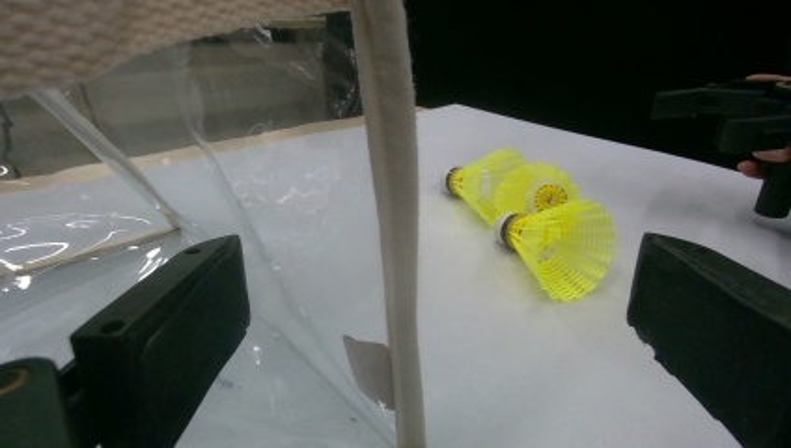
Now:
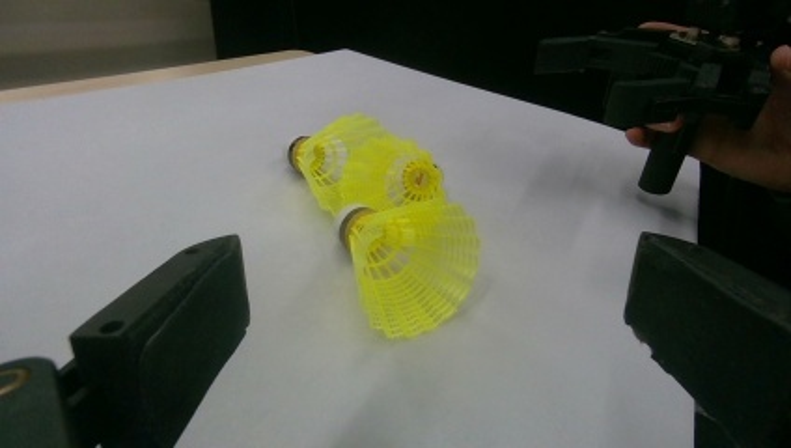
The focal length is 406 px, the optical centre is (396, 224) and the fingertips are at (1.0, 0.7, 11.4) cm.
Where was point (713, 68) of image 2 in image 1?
out of view
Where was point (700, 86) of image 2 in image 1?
out of view
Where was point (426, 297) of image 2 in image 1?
[571, 276]
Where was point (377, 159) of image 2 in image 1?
[522, 181]
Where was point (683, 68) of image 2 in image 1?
[789, 108]
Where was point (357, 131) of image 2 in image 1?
[504, 162]
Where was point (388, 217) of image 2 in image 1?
[540, 218]
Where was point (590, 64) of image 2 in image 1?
[701, 110]
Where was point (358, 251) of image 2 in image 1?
[519, 243]
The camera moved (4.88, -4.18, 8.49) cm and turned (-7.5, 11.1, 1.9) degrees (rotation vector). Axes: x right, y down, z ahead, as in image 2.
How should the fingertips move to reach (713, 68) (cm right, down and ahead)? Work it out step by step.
In image 1: out of view, so can't triangulate
Estimated depth ≈ 24.6 cm
Right of the camera ≈ 19.4 cm
Down from the camera ≈ -9.6 cm
Offset = (right, down, depth) − fingertips = (19.4, -9.6, 24.6) − (1.0, 0.7, 11.4) = (18.4, -10.3, 13.2) cm
Would the fingertips close on that exact spot? no
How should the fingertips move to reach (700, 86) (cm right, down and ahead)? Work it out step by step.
In image 1: out of view, so can't triangulate
Estimated depth ≈ 22.5 cm
Right of the camera ≈ 17.1 cm
Down from the camera ≈ -7.7 cm
Offset = (right, down, depth) − fingertips = (17.1, -7.7, 22.5) − (1.0, 0.7, 11.4) = (16.1, -8.4, 11.1) cm
Would the fingertips close on that exact spot? no
